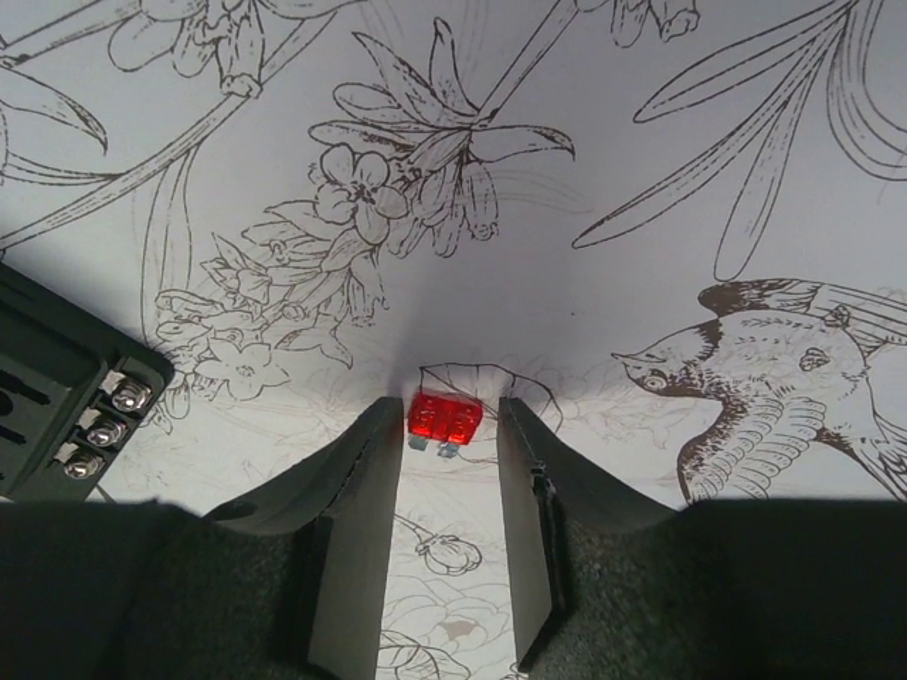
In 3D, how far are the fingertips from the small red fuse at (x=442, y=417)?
0.1in.
